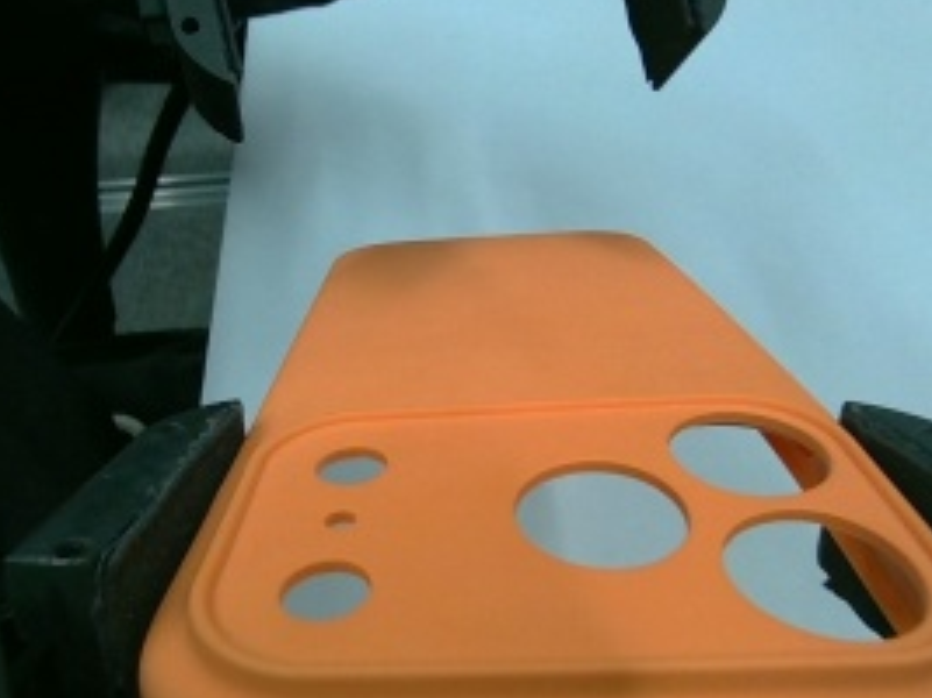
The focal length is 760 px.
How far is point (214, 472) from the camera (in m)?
0.081
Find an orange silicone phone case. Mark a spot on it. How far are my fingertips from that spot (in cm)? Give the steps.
Where the fingertips would meet: at (529, 441), depth ~ 11.2 cm
Orange silicone phone case: at (528, 685), depth ~ 5.5 cm
Forward = object depth - fingertip depth = 5.5 - 11.2 = -5.7 cm
Right of the fingertips ~ -0.5 cm
Down from the fingertips ~ 1.4 cm
Distance = sqrt(forward**2 + right**2 + down**2) = sqrt((-5.7)**2 + (-0.5)**2 + 1.4**2) = 5.9 cm
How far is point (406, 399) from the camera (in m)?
0.091
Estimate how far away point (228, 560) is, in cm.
6.8
